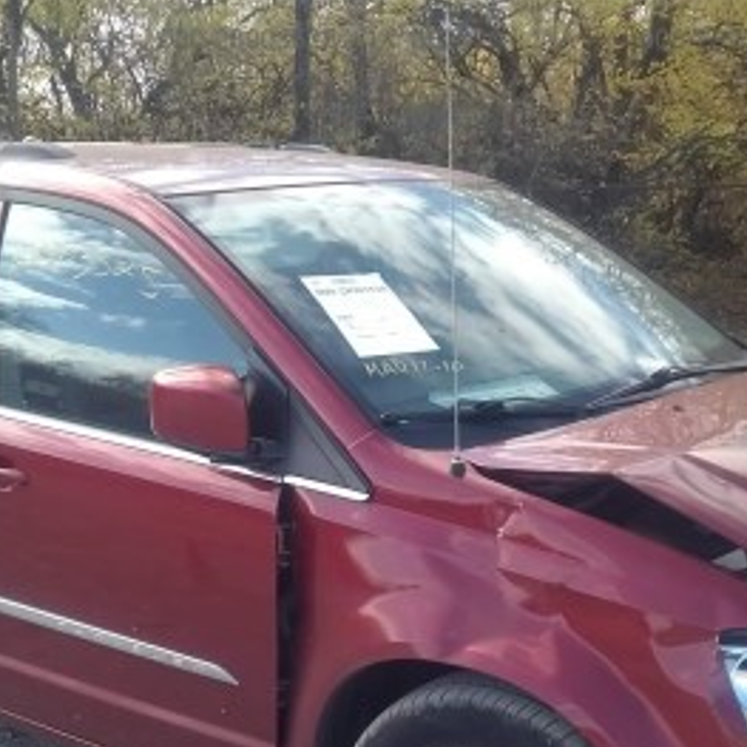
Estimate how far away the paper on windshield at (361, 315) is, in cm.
353.9
